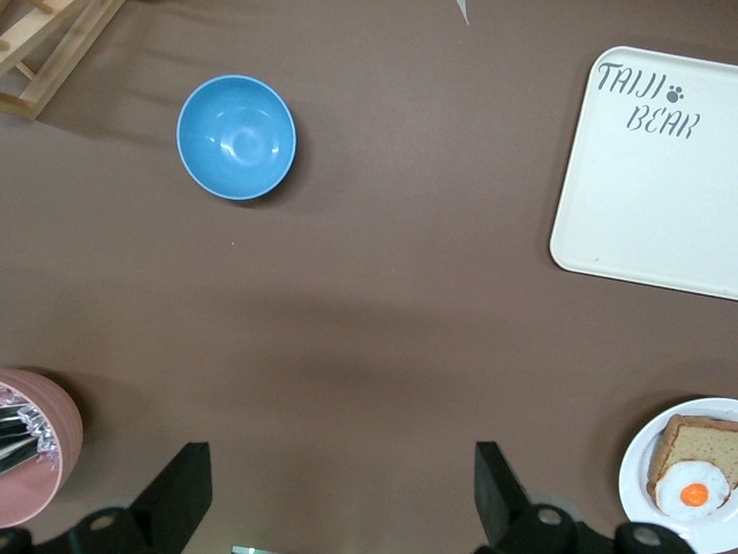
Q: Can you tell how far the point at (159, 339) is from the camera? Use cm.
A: Approximately 59.4 cm.
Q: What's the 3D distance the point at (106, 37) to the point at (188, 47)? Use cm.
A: Approximately 10.0 cm.
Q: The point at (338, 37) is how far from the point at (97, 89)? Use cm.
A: Approximately 30.2 cm.
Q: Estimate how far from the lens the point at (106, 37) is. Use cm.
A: Approximately 53.3 cm.
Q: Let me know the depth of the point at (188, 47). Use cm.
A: Approximately 53.2 cm.
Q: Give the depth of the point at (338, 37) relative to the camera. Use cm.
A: Approximately 52.6 cm.
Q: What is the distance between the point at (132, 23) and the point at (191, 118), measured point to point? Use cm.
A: Approximately 15.0 cm.
